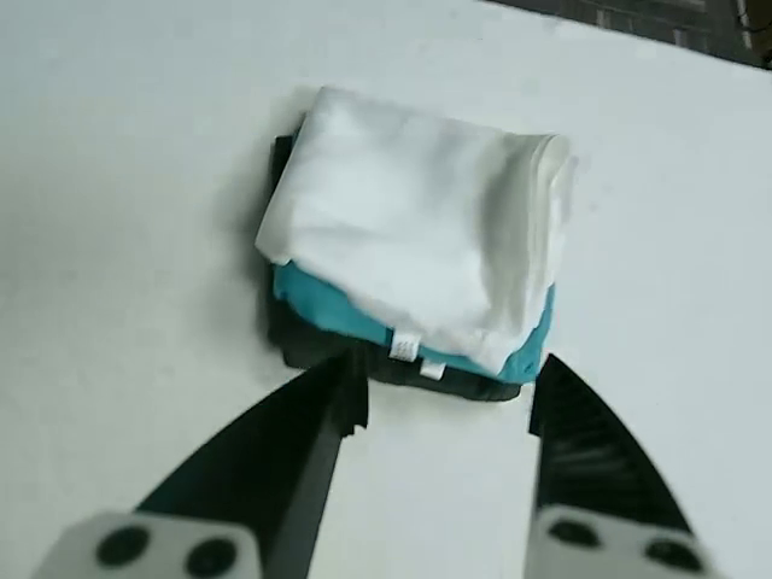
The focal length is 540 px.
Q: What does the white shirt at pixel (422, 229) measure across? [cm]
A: roughly 16.2 cm
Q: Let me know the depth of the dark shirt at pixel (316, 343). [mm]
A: roughly 301 mm
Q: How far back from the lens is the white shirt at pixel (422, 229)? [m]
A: roughly 0.297 m
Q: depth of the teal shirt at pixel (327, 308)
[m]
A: roughly 0.282 m
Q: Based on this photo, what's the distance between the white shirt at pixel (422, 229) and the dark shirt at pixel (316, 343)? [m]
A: roughly 0.086 m
